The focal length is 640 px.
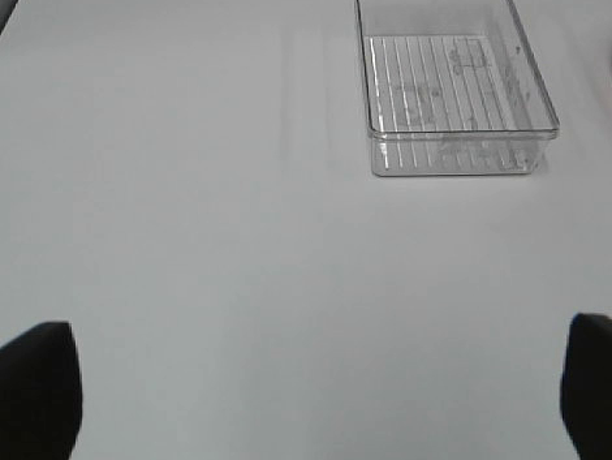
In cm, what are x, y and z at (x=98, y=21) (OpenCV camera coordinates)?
(-19.2, -19.3, 59.2)

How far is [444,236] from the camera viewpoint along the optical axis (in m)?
0.44

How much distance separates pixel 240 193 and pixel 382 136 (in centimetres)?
11.1

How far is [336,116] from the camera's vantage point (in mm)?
515

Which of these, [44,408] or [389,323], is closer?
[44,408]

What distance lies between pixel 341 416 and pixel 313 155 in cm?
20.3

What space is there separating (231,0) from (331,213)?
0.28m

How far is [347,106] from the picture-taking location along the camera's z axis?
522 mm

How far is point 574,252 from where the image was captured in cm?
43.4

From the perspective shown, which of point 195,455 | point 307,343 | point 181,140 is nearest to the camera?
point 195,455

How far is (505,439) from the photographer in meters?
0.36

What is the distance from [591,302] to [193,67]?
0.36 meters

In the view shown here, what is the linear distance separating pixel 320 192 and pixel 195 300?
121 mm

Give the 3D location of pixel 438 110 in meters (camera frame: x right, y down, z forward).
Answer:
(0.108, -0.098, 0.519)

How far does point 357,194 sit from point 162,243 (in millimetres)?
141

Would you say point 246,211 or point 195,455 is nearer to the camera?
point 195,455

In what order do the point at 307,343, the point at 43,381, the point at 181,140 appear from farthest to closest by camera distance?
the point at 181,140 > the point at 307,343 > the point at 43,381

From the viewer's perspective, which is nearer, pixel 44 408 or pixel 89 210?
pixel 44 408

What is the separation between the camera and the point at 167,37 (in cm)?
57.8

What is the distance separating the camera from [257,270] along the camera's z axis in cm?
42.6

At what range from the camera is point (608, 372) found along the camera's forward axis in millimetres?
105

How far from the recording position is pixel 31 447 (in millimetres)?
105

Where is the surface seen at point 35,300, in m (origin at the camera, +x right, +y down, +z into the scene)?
(-0.169, 0.044, 0.413)
